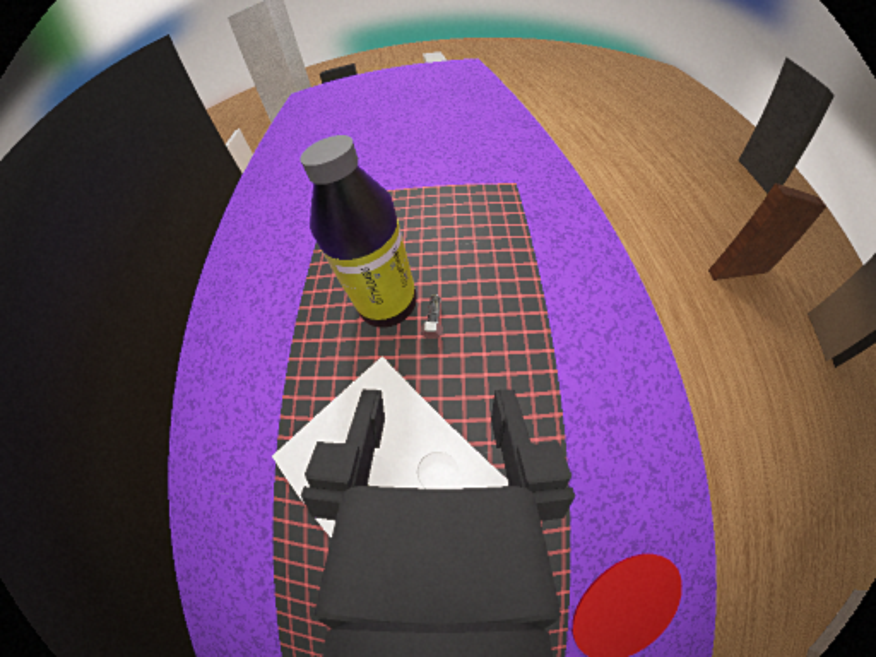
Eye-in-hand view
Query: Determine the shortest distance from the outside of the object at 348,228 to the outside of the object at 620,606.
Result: 26.7 cm
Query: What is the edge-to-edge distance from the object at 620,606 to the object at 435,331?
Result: 23.3 cm
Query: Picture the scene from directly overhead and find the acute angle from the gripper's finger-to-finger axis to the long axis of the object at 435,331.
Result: 84 deg
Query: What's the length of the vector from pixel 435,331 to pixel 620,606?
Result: 27.3 cm
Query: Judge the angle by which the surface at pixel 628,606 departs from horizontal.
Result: 0 deg
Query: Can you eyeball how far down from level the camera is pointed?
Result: 63 deg
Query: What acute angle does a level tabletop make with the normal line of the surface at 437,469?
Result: 90 deg
